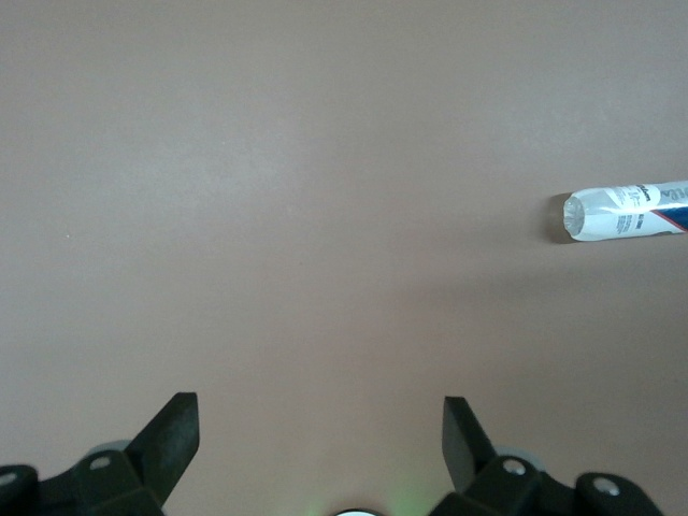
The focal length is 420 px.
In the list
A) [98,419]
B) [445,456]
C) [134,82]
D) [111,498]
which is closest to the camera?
[111,498]

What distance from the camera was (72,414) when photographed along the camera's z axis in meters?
0.695

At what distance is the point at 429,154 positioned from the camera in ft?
2.034

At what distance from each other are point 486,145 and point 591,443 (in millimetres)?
523

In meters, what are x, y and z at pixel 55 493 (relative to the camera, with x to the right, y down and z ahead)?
(-0.085, 0.067, 0.120)

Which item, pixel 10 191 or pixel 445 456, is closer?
pixel 445 456

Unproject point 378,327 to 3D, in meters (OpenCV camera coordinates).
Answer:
(0.050, 0.103, 0.664)

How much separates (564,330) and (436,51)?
1.547 ft

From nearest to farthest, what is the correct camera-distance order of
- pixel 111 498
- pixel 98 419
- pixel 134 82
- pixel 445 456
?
pixel 111 498, pixel 445 456, pixel 134 82, pixel 98 419

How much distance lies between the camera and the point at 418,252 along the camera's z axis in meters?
0.644

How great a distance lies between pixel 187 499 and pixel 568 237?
77.0 cm

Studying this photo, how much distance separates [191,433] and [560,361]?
2.105ft

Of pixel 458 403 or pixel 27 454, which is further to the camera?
pixel 27 454

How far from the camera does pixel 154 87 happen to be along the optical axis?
609mm

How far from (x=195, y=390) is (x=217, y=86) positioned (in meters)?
0.479

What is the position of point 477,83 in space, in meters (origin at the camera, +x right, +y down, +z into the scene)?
(0.190, -0.261, 0.603)

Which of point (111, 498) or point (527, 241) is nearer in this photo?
point (111, 498)

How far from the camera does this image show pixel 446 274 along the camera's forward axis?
649 mm

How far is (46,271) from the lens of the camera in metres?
0.656

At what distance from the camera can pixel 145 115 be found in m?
0.615

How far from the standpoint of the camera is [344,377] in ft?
2.225

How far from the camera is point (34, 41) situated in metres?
0.600

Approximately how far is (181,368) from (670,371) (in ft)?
2.610
